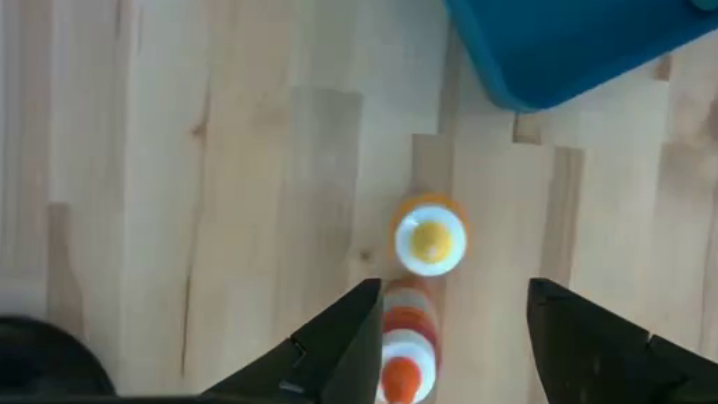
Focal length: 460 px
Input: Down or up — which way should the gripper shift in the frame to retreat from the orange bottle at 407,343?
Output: up
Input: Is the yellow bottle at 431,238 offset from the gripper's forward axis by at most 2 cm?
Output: yes
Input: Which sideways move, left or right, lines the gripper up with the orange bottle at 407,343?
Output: left
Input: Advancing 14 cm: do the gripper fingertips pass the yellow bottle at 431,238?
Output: yes
